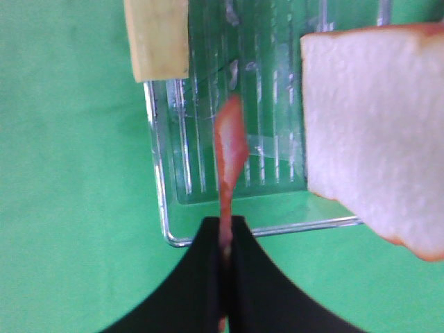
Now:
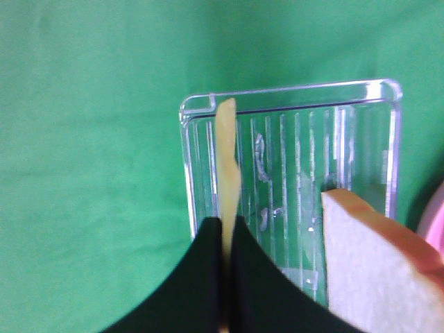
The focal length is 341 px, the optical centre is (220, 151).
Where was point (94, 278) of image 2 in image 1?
[28, 148]
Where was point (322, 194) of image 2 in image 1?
[302, 40]
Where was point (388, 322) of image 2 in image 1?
[381, 142]
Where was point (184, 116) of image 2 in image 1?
out of view
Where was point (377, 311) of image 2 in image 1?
[367, 139]
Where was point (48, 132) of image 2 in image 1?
out of view
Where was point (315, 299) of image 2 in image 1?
[292, 174]
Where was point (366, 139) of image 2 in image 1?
out of view
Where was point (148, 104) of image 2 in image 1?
out of view
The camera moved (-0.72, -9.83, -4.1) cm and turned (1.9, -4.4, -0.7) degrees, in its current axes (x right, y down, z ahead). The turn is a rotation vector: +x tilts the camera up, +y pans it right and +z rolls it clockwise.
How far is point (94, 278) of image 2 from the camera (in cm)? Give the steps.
Match in image 1: (28, 148)
Lens distortion: small
With the camera's turn undone = (28, 148) rotated by (-1.9, 4.4, 0.7) degrees = (61, 157)
Parallax in y = 157 - 278 = -121 px
Pixels from centre = 157 - 151 = 6 px
Depth = (focal length · move down - pixels from centre · move ahead) / parallax = (341 · (-9.83) - 6 · (-4.1)) / (-121) = (-3352.03 - (-24.6)) / (-121) = -3327.43 / (-121) = 27.5 cm
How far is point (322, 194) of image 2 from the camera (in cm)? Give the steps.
Match in image 1: (302, 40)
Lens distortion: small
With the camera's turn undone = (302, 40) rotated by (-1.9, 4.4, 0.7) degrees = (331, 51)
Parallax in y = 51 - 194 = -143 px
Pixels from centre = 51 - 151 = -100 px
Depth = (focal length · move down - pixels from centre · move ahead) / parallax = (341 · (-9.83) - (-100) · (-4.1)) / (-143) = (-3352.03 - 410) / (-143) = -3762.03 / (-143) = 26.3 cm
